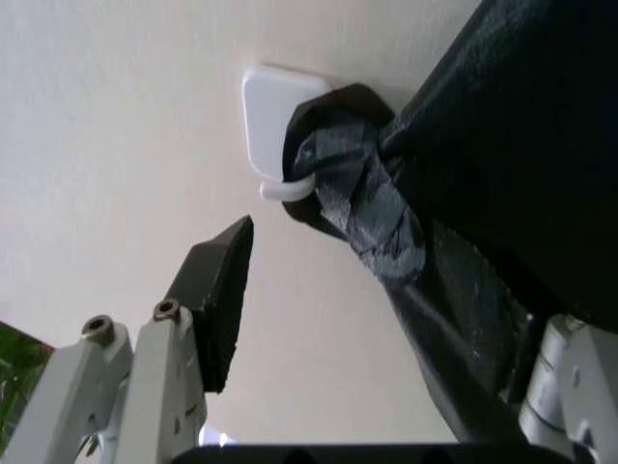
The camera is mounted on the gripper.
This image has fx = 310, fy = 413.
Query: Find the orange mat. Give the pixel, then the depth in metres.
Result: I can't spot any orange mat.
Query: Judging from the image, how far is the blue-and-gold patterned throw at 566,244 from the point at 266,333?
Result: I don't see the blue-and-gold patterned throw anywhere in the frame.
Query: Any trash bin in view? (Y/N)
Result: N
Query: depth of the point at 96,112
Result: 0.209 m from the camera.
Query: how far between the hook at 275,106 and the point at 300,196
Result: They're about 0.039 m apart.
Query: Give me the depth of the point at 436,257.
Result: About 0.122 m.
